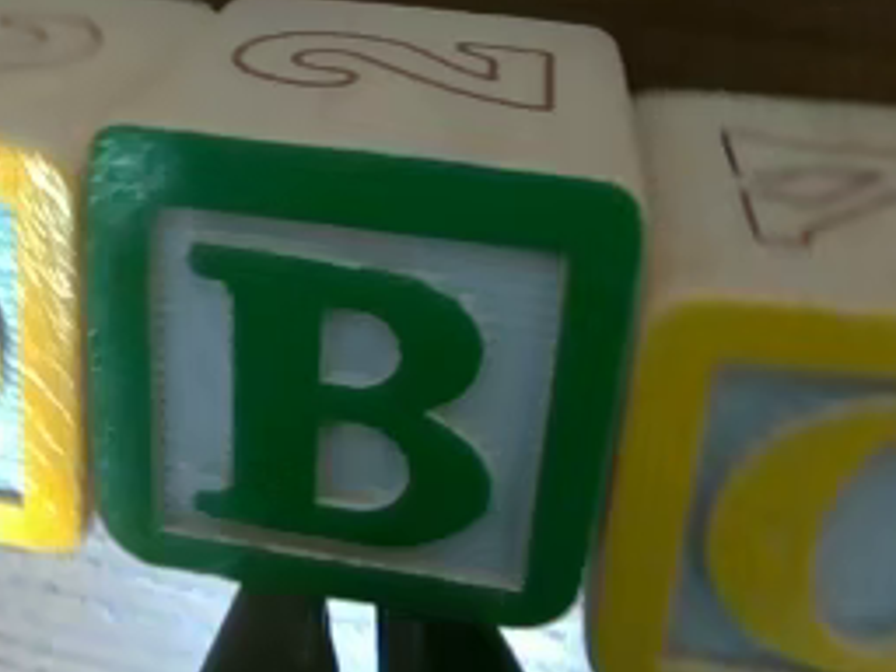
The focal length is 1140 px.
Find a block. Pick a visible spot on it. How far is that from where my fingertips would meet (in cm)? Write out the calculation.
Where the fingertips would meet: at (319, 601), depth ≈ 9.5 cm
Block: at (369, 225), depth ≈ 5.9 cm
Ahead = object depth - fingertip depth = 5.9 - 9.5 = -3.6 cm
Right of the fingertips ≈ 0.3 cm
Down from the fingertips ≈ -3.3 cm
Straight-line distance = sqrt(ahead^2 + right^2 + down^2) = sqrt((-3.6)^2 + 0.3^2 + (-3.3)^2) = 4.9 cm
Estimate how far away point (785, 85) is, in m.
0.083
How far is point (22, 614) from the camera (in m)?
0.122
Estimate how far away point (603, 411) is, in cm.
6.1
